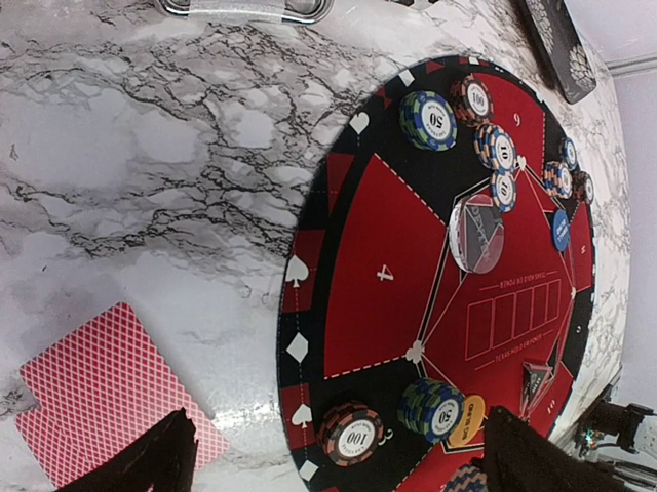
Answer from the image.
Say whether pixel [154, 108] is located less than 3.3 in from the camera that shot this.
No.
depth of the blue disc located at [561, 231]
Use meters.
~0.336 m.
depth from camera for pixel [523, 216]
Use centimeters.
~29.3 cm.
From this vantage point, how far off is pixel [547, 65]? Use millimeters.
~308 mm.
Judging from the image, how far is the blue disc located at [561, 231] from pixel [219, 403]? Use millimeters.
~375 mm.
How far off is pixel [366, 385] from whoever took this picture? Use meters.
~0.205 m.
